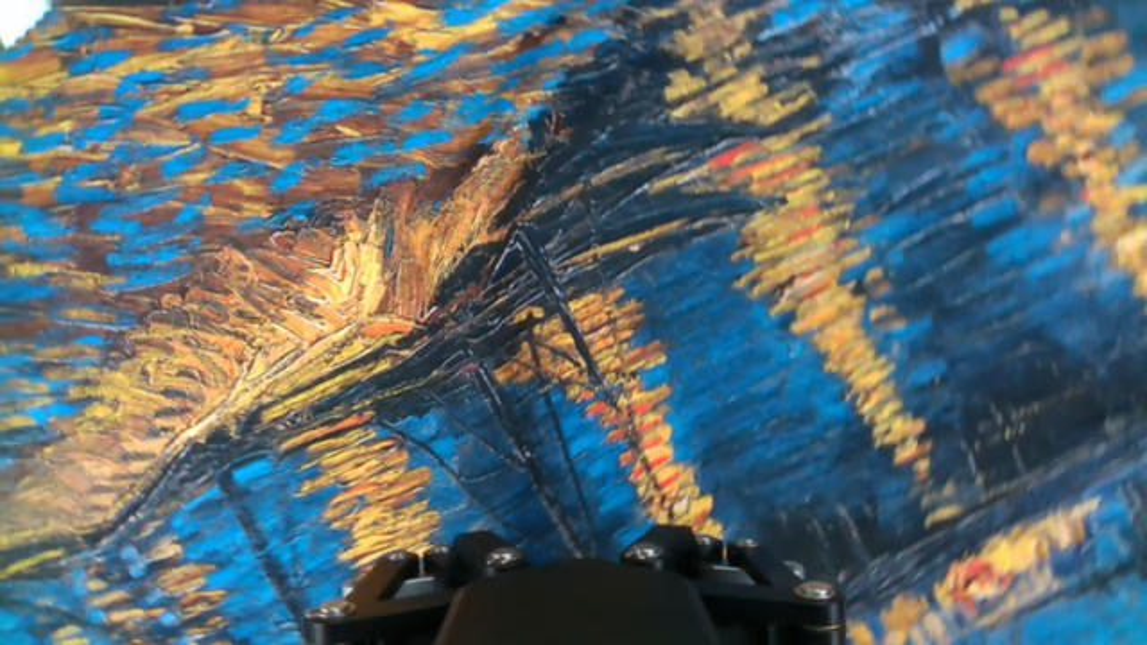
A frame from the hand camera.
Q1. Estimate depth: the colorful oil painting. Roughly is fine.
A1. around 415 millimetres

